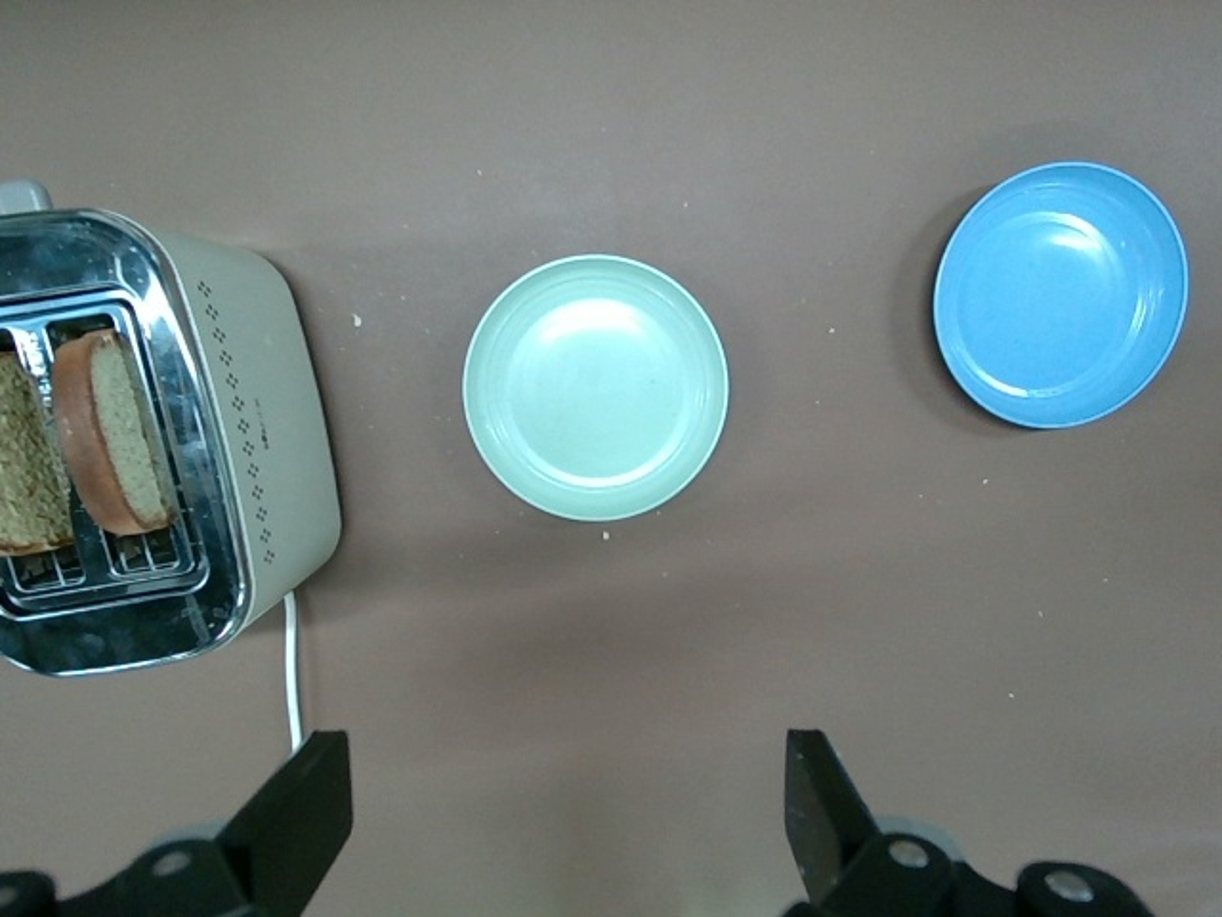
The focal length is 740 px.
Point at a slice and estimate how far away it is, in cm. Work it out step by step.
Location: (107, 434)
Endpoints: (77, 338), (137, 532)
Size in pixels = √((137 - 77)² + (532 - 338)²) = 203 px
True size ≈ 9.9 cm
Distance from the camera = focal length · true size / size in pixels = 740 · 9.9 / 203 = 36.1 cm
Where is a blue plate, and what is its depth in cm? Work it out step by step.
Location: (1062, 276)
Endpoints: (1060, 163), (1060, 426)
Size in pixels = 426 - 163 = 263 px
True size ≈ 19.7 cm
Distance from the camera = focal length · true size / size in pixels = 740 · 19.7 / 263 = 55.4 cm
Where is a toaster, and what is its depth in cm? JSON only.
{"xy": [107, 602], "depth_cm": 40.4}
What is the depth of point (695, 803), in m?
0.637
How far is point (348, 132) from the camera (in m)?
0.539
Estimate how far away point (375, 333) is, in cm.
56.3
